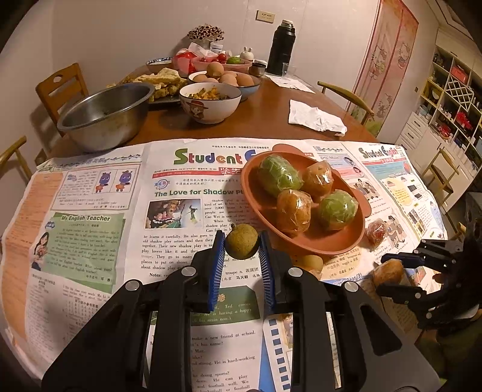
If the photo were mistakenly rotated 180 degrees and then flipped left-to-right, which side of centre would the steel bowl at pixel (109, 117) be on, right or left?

left

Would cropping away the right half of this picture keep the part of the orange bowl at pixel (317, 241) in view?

no

